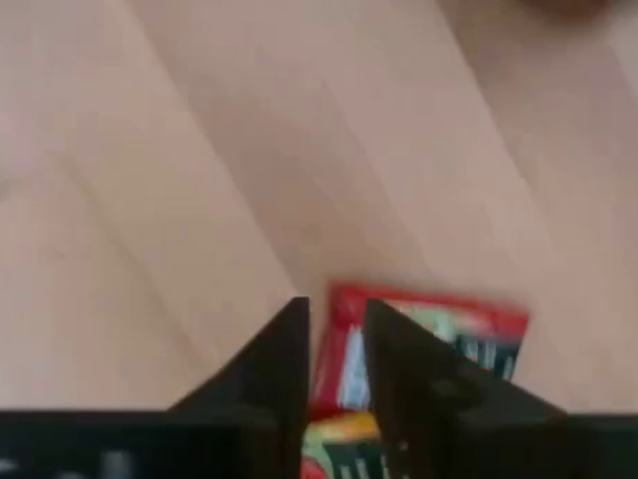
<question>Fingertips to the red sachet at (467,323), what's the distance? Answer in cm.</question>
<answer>About 8.5 cm</answer>
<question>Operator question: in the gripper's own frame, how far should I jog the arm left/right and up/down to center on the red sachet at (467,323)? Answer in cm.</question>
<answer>Right 5.4 cm, then down 3.1 cm</answer>
